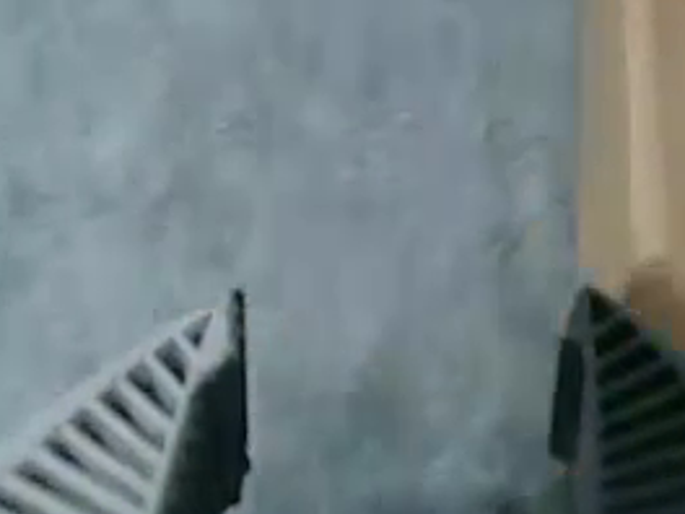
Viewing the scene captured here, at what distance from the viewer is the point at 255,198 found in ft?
0.766

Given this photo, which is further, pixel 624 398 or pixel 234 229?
pixel 234 229

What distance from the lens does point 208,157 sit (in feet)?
0.782

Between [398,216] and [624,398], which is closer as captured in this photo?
[624,398]

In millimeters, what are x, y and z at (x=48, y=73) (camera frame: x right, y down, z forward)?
(-62, -39, 248)

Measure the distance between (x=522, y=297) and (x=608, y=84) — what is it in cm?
4.6

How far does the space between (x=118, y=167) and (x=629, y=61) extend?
103 mm

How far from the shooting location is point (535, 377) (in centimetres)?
21.5

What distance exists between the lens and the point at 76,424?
0.104 m

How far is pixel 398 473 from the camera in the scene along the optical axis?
20.2cm

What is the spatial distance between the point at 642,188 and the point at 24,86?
0.130m

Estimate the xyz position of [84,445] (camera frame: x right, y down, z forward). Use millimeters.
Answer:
(-22, 16, 101)

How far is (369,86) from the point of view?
0.252 m

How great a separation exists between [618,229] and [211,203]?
80 mm

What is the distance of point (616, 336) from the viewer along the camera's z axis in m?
0.110

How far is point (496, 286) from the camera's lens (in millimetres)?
226

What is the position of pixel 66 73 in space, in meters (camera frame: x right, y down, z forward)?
(-0.059, -0.039, 0.248)

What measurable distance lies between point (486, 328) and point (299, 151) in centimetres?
5.4

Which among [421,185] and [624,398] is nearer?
[624,398]

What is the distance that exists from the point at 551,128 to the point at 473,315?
0.173ft

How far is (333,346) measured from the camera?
0.216 meters
